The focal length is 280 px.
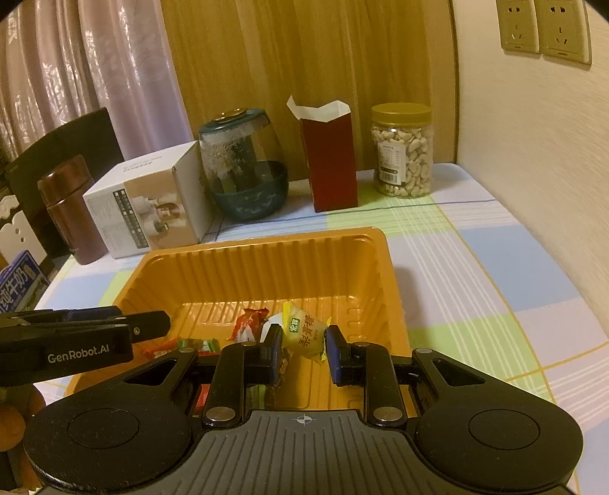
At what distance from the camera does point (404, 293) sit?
280 mm

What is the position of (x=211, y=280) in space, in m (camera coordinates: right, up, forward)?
(-0.100, -0.018, 0.303)

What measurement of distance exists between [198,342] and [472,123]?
54.4 cm

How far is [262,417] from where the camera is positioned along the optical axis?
5.6cm

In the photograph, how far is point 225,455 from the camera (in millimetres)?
44

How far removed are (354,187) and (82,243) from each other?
0.49 meters

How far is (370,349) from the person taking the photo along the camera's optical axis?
0.09 meters

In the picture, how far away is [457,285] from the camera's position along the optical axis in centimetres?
27.2

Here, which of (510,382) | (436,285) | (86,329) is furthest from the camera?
(436,285)

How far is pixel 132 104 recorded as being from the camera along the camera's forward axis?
1085mm

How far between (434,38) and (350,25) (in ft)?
0.50

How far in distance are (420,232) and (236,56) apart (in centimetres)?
40.2

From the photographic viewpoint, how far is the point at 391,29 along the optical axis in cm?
34.2

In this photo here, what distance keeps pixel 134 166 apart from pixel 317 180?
30.5 cm

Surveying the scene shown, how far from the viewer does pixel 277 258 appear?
280mm

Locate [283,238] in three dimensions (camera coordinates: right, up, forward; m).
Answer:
(-0.019, 0.024, 0.275)

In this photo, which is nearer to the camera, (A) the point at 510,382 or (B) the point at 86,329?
(B) the point at 86,329

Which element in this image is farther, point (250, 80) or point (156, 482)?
point (250, 80)

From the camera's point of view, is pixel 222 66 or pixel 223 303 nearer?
pixel 223 303

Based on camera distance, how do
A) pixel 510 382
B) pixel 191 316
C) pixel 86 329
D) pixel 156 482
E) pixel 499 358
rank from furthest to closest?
pixel 191 316 > pixel 499 358 > pixel 510 382 > pixel 86 329 > pixel 156 482

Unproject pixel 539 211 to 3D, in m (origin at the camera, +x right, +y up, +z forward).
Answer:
(0.323, 0.071, 0.286)

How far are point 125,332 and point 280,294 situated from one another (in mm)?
189

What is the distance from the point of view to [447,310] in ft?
0.83
